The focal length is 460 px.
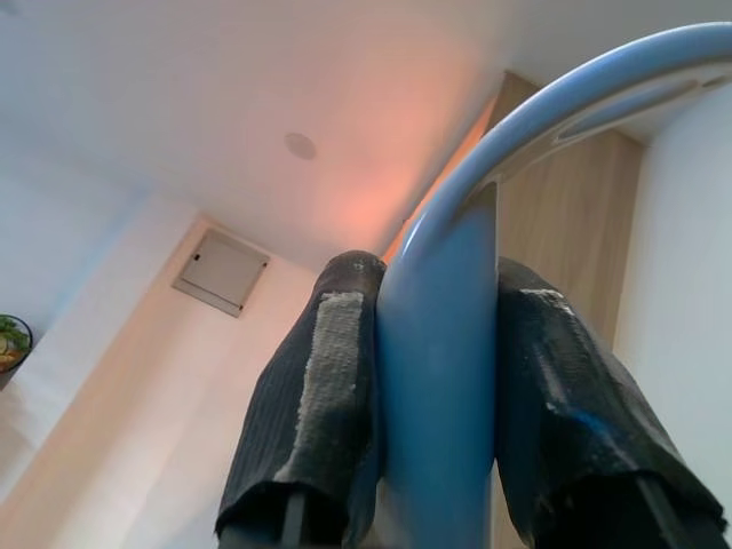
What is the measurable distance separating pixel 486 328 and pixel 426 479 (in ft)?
0.086

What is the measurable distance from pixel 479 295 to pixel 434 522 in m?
0.037

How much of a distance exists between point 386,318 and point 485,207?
2.4 cm

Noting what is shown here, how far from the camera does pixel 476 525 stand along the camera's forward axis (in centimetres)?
7.5

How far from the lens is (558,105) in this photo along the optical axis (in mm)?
64

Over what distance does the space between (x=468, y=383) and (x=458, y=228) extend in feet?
0.080

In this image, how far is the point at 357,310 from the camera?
72 millimetres

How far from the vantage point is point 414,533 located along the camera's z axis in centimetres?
7.4

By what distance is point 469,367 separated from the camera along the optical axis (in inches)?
2.84

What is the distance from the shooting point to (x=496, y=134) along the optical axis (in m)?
0.070

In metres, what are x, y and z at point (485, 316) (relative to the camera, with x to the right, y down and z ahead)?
(0.018, 0.007, 0.071)

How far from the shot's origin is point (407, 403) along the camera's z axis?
7.2 cm

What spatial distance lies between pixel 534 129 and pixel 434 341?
3.5 centimetres

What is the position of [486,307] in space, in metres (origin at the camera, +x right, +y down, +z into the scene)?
(0.019, 0.006, 0.071)

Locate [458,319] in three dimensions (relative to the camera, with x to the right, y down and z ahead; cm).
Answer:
(1.4, 0.8, 7.0)

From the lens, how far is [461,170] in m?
0.072

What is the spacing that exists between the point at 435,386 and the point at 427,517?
0.021m

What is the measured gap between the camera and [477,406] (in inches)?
2.92
